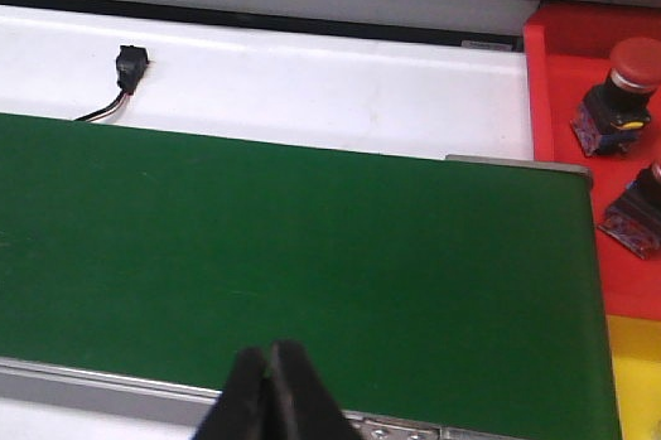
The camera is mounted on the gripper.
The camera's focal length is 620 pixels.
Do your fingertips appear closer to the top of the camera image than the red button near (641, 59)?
No
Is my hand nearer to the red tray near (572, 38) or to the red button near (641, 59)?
The red button
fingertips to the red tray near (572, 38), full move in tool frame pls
22.2 cm to the right / 3.8 cm up / 38.6 cm forward
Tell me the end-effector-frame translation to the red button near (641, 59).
21.7 cm to the right / 3.3 cm up / 28.3 cm forward
